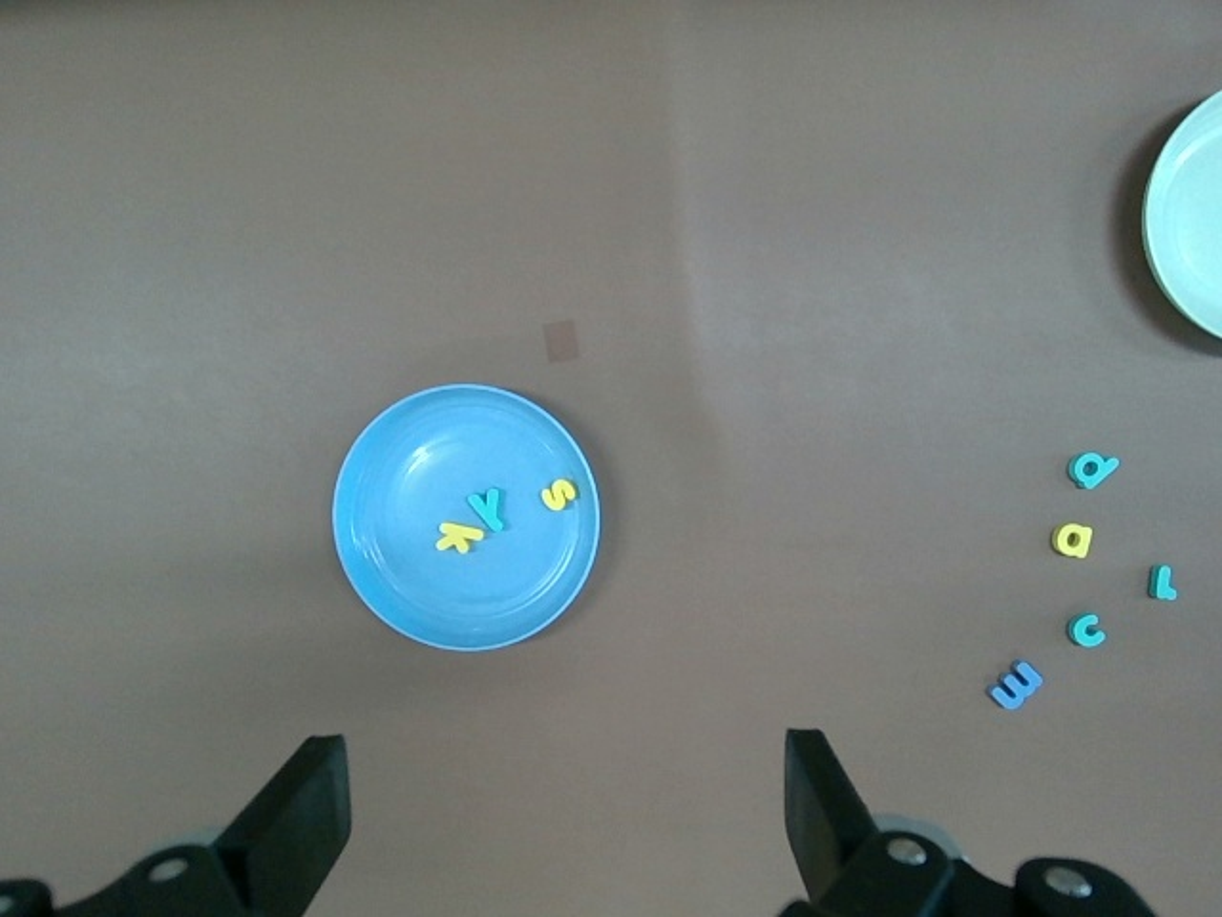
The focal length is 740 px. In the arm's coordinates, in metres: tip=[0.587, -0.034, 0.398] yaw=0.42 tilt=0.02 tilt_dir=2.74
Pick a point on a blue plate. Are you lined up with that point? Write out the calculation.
Blue plate: at (451, 444)
Going straight down, the gripper lands at: (613, 510)
Offset right in the image ≈ -0.122 m
Offset up in the image ≈ 0.052 m
Image right, in the arm's axes = (cos(yaw), sin(yaw)) = (cos(0.42), sin(0.42)) = (0.913, 0.408)
Image up, in the arm's axes = (-sin(yaw), cos(yaw)) = (-0.408, 0.913)
Move = offset right × image right + offset up × image up = -0.122 × (0.913, 0.408) + 0.052 × (-0.408, 0.913) = (-0.133, -0.002) m
New position = tip + move = (0.587, -0.034) + (-0.133, -0.002) = (0.454, -0.036) m
Distance to move = √((-0.133)² + (-0.002)²) = 0.133 m
Lined up (within 0.02 m)? 0.133 ≥ 0.02, so no
